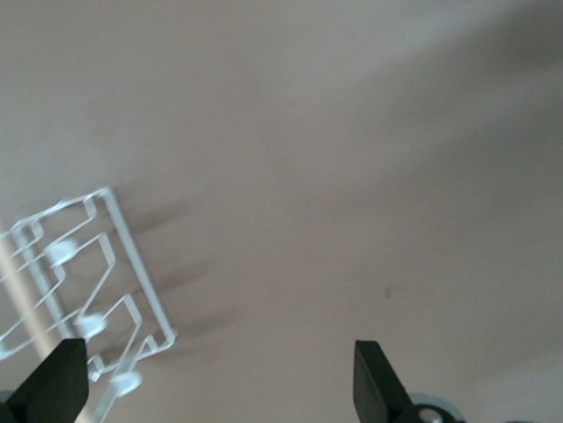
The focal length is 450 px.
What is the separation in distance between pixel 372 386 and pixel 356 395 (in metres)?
0.023

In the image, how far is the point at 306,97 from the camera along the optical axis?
1.898 feet

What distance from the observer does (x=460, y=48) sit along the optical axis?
587 mm

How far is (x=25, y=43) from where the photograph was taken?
0.533 metres

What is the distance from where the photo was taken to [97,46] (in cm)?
54.2

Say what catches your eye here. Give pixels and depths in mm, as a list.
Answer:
- cup holder (77, 275): 587 mm

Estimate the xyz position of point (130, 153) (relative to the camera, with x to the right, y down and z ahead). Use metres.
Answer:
(-0.195, -0.074, 0.568)

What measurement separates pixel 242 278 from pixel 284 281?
0.057 metres

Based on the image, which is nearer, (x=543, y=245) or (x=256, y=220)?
(x=256, y=220)

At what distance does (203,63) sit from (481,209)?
415 mm

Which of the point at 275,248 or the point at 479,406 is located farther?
the point at 479,406

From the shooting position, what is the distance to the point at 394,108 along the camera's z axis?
592 millimetres

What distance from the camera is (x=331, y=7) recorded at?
1.846 feet

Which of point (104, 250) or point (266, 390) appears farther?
point (266, 390)

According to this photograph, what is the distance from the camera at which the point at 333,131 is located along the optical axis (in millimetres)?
589

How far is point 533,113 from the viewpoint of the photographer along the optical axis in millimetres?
611

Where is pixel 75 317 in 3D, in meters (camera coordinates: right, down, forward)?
(-0.279, 0.143, 0.597)

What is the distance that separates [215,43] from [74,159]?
0.234m
